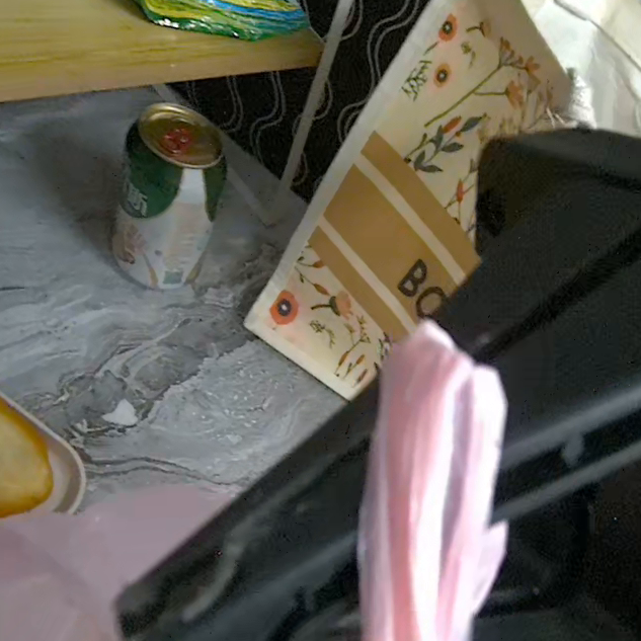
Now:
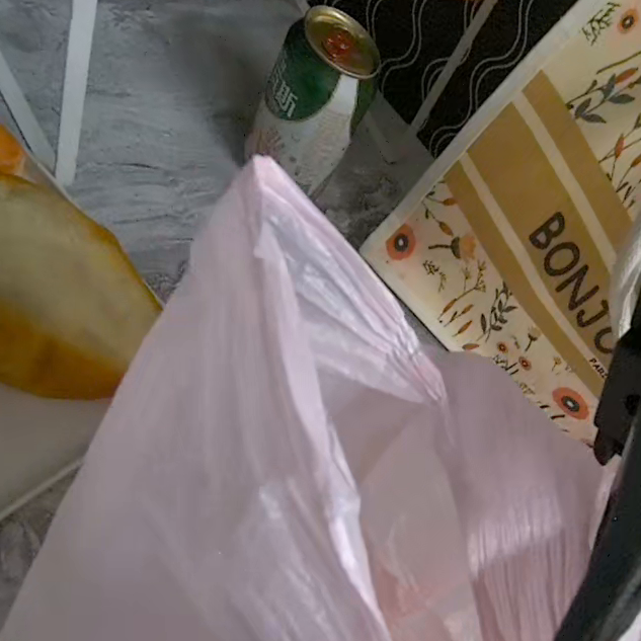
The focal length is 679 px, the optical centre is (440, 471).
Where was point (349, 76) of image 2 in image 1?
[192, 168]
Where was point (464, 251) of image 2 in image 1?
[342, 308]
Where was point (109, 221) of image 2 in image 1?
out of view
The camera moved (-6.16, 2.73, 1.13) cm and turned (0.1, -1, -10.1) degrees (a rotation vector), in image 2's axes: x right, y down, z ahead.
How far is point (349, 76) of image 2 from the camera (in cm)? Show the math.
In image 1: (192, 168)
Lens distortion: small, but non-square pixels can throw off triangulation
Depth by eye ≈ 43.5 cm
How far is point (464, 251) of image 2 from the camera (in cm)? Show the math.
In image 1: (342, 308)
Lens distortion: small, but non-square pixels can throw off triangulation
Depth by eye ≈ 50.1 cm
